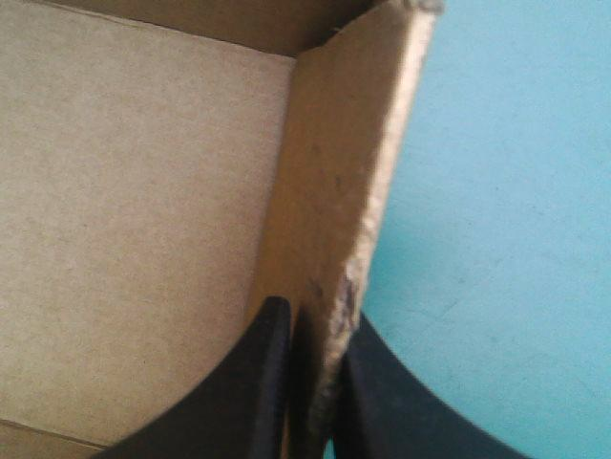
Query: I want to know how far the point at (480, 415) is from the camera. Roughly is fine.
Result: 20 cm
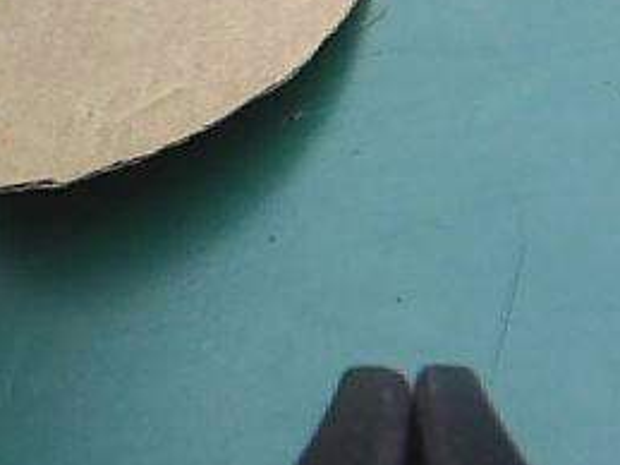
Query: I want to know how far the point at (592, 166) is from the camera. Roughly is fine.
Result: 26 cm
